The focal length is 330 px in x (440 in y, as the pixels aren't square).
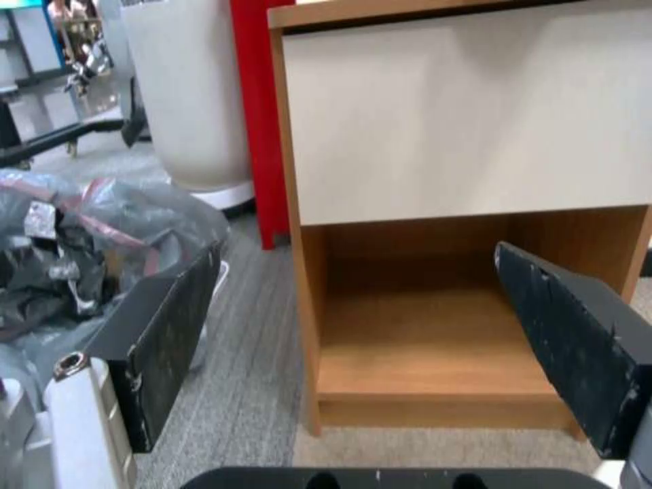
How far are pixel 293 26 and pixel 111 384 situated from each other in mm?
295

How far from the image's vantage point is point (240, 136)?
0.987 metres

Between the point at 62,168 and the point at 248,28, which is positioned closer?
the point at 248,28

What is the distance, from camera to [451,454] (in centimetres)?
47.3

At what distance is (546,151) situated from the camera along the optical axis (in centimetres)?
32.4

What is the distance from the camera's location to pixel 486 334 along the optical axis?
0.537m

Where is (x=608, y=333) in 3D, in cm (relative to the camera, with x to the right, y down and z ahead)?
(6.5, 1.5, 7.6)

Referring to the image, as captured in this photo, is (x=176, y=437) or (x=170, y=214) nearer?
(x=176, y=437)

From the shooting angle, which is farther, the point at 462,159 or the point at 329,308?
the point at 329,308

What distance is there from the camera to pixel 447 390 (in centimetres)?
46.6

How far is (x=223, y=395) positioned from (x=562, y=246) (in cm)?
58.6

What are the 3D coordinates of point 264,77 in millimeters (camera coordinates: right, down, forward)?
(-146, -295, 778)

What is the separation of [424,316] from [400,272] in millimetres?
113

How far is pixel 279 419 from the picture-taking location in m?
0.547

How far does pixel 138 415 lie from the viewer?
75mm

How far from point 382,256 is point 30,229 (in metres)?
0.789

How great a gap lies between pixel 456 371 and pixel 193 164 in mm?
821

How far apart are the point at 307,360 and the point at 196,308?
14.68 inches

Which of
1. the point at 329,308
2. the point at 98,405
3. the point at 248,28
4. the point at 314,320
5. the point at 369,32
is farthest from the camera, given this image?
the point at 248,28

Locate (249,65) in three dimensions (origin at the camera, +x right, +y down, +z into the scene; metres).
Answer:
(-0.179, -0.312, 0.771)

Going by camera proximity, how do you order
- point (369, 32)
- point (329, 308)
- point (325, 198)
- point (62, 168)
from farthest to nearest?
point (62, 168)
point (329, 308)
point (325, 198)
point (369, 32)

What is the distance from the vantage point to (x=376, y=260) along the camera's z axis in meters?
0.721

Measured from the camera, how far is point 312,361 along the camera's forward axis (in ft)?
1.528
